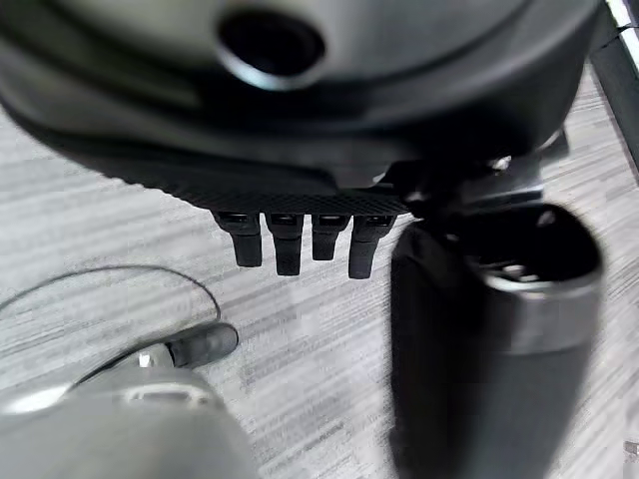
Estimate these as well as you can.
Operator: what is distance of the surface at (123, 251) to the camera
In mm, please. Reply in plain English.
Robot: 530 millimeters or so.
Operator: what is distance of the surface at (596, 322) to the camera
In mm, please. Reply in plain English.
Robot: 79 millimeters or so.
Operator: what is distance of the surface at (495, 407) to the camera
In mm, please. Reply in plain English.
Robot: 85 millimeters or so.
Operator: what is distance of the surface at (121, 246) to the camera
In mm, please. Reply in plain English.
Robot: 529 millimeters or so.
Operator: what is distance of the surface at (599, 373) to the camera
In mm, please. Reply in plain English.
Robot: 890 millimeters or so.
